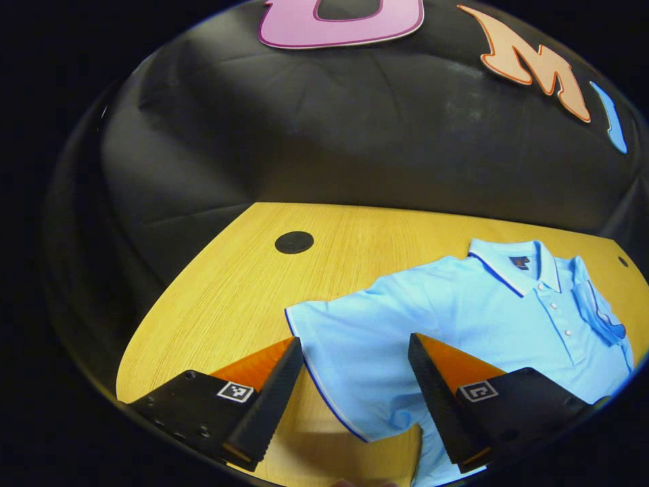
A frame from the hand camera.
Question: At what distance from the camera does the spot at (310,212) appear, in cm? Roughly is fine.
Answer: 38

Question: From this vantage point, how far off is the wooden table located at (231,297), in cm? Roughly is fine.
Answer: 21

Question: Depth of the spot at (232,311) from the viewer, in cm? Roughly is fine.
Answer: 19

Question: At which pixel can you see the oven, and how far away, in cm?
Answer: not in the image

